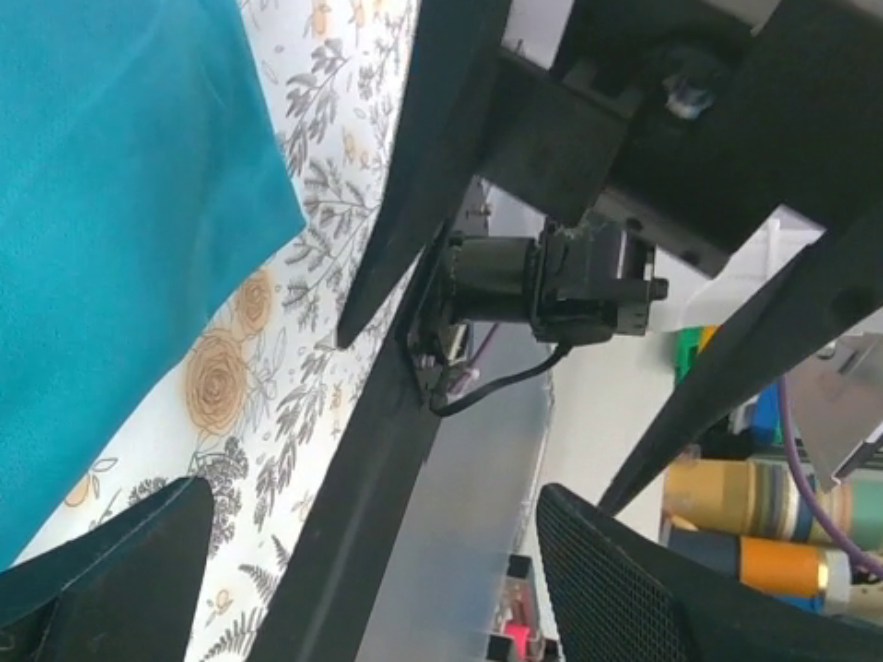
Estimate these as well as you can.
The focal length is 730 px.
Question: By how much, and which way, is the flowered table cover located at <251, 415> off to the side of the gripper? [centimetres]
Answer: Best guess: 5.2cm left.

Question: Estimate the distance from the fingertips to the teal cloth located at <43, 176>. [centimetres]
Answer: Close to 11.2cm.

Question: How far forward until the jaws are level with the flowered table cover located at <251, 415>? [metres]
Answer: Looks like 0.112m.

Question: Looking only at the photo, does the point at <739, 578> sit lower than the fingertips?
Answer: Yes.

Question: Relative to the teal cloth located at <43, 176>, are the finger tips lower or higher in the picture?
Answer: In the picture, the finger tips appear lower than the teal cloth located at <43, 176>.

